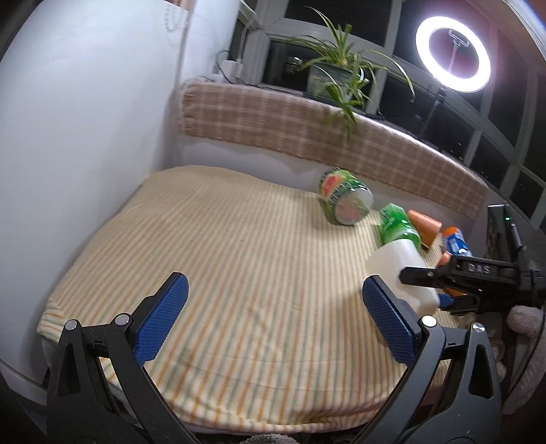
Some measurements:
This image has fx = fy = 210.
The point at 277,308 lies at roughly 22.0 centimetres from the camera.
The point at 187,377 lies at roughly 13.2 centimetres from the camera.
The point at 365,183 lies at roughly 48.6 centimetres from the camera.
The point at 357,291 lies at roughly 26.1 centimetres from the camera.
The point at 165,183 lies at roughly 38.0 centimetres from the camera.
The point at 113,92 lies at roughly 22.9 centimetres from the camera.
